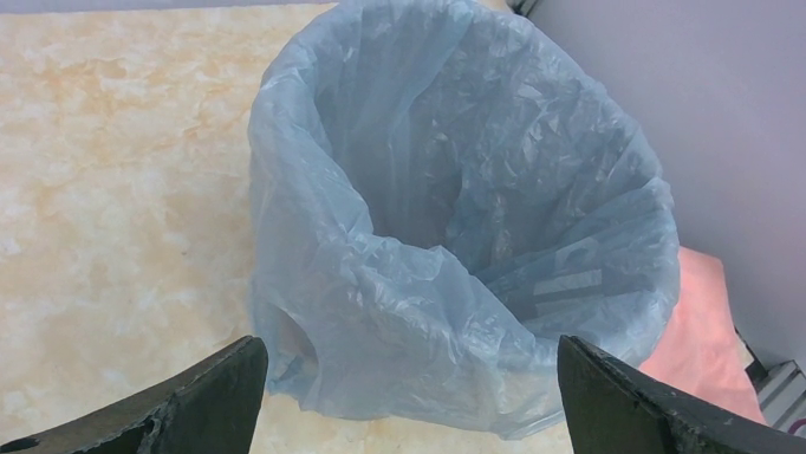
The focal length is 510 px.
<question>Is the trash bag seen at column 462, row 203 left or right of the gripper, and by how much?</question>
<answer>Right 1.8 in.</answer>
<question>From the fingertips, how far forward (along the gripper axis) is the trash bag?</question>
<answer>~10.1 in.</answer>
